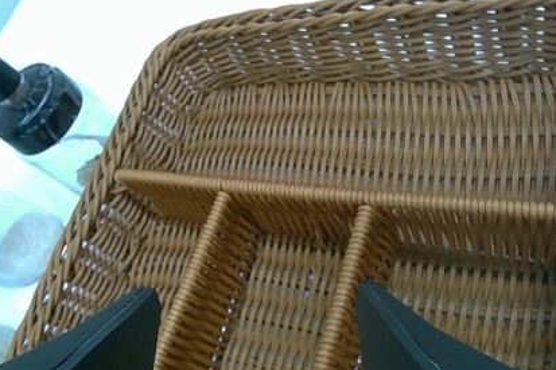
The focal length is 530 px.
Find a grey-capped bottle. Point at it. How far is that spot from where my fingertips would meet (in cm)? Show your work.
Where the fingertips would meet: at (256, 296), depth: about 14.9 cm
Grey-capped bottle: at (46, 115), depth: about 32.7 cm
Forward = object depth - fingertip depth = 32.7 - 14.9 = 17.8 cm
Right of the fingertips: about -13.6 cm
Down from the fingertips: about -8.9 cm
Straight-line distance = sqrt(forward^2 + right^2 + down^2) = sqrt(17.8^2 + (-13.6)^2 + (-8.9)^2) = 24.1 cm
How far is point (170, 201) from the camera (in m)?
0.336
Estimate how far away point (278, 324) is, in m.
0.298
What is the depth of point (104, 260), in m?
0.343
